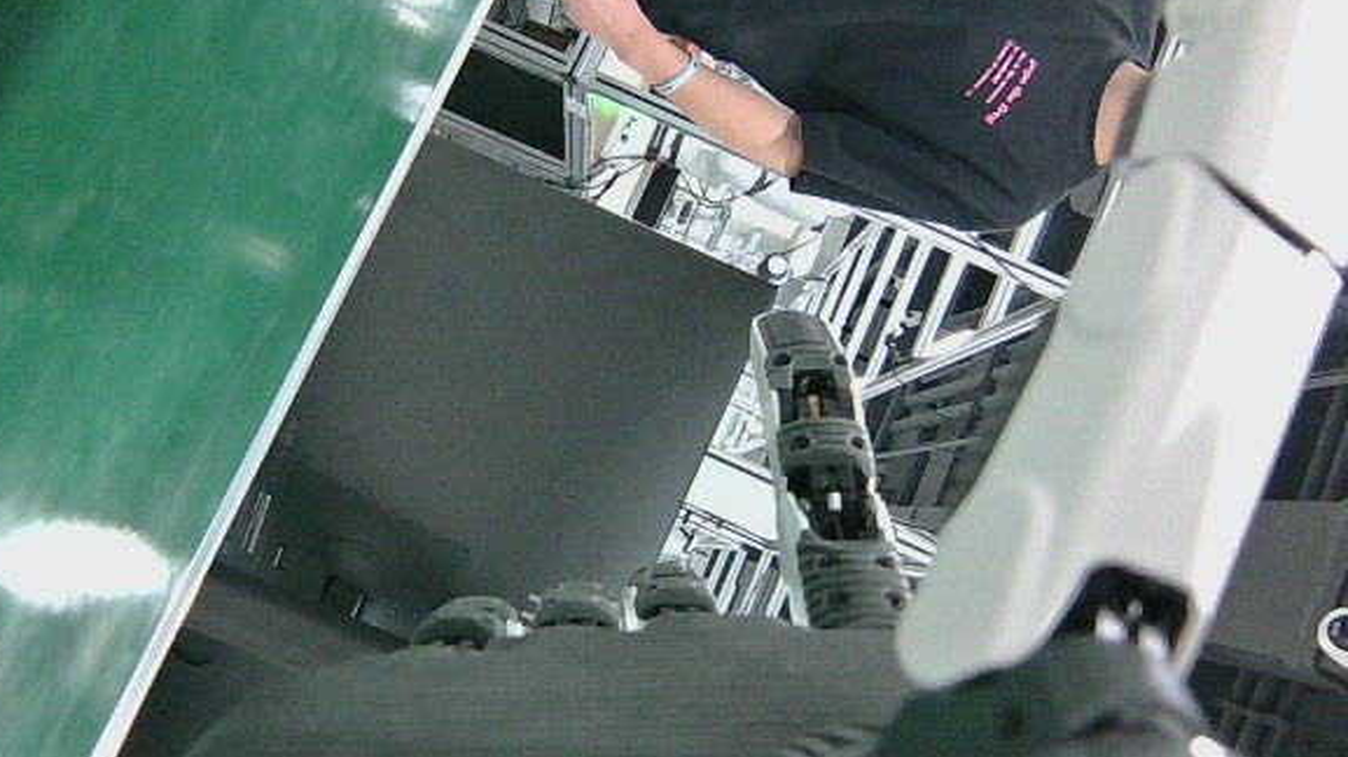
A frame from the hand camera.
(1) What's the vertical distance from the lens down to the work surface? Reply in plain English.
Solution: The lens's height over the work surface is 0.063 meters.
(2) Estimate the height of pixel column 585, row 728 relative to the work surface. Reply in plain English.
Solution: Pixel column 585, row 728 is 0.077 meters above the work surface.
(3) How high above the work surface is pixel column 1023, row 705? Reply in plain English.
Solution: Measured up from the work surface, pixel column 1023, row 705 is at 0.099 meters.
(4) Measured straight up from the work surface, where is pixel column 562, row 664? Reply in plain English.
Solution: Relative to the work surface, the height of pixel column 562, row 664 is 0.075 meters.
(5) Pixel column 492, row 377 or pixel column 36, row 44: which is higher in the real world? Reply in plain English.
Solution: The one that's higher is pixel column 492, row 377.
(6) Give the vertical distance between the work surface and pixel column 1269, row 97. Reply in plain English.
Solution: Measured up from the work surface, pixel column 1269, row 97 is at 0.100 meters.
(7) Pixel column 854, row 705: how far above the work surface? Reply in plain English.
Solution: Relative to the work surface, the height of pixel column 854, row 705 is 0.096 meters.
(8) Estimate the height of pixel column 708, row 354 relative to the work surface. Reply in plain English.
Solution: Pixel column 708, row 354 is 0.139 meters above the work surface.
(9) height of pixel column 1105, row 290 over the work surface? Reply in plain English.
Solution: Measured up from the work surface, pixel column 1105, row 290 is at 0.096 meters.
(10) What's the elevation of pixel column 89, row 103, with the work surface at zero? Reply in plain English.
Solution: Relative to the work surface, the height of pixel column 89, row 103 is 0.000 meters.
